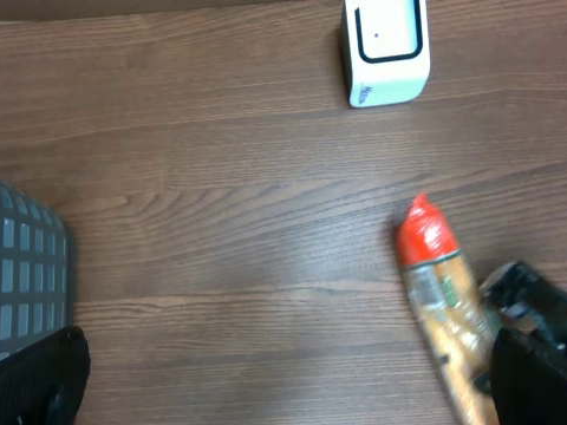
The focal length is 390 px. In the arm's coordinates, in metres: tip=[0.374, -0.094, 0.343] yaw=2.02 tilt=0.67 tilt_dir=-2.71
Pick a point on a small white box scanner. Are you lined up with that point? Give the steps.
Small white box scanner: at (384, 24)
Going straight down, the gripper lands at: (279, 309)
Gap right in the picture ≈ 0.114 m
Gap up in the picture ≈ 0.312 m
Picture right, in the arm's axes = (cos(yaw), sin(yaw)) = (cos(2.02), sin(2.02)) = (-0.434, 0.901)
Picture up, in the arm's axes = (-sin(yaw), cos(yaw)) = (-0.901, -0.434)
Move = gap right × picture right + gap up × picture up = 0.114 × (-0.434, 0.901) + 0.312 × (-0.901, -0.434) = (-0.331, -0.033) m
Target = tip + move = (0.374, -0.094) + (-0.331, -0.033) = (0.043, -0.127) m
Length of the move = √((-0.331)² + (-0.033)²) = 0.333 m
Lined up (within 0.02 m)? 0.333 ≥ 0.02, so no
